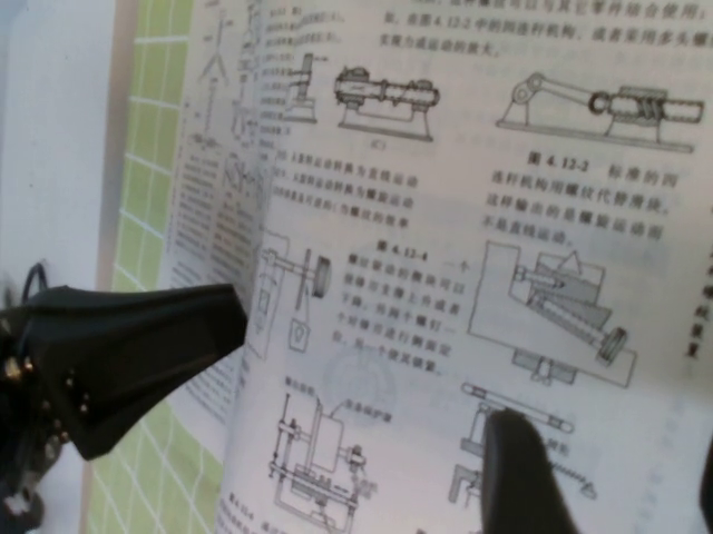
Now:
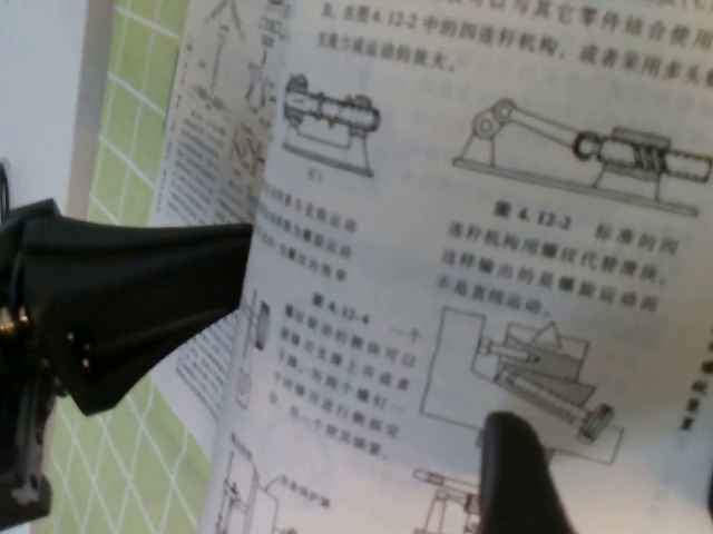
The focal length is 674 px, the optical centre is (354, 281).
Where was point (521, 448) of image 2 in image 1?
on the gripper
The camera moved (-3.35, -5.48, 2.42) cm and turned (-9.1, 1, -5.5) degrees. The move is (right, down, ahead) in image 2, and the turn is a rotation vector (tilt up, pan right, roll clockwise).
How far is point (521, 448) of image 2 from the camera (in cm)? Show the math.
Match in image 1: it moves with the camera, so can't triangulate
Estimated depth ≈ 10.0 cm
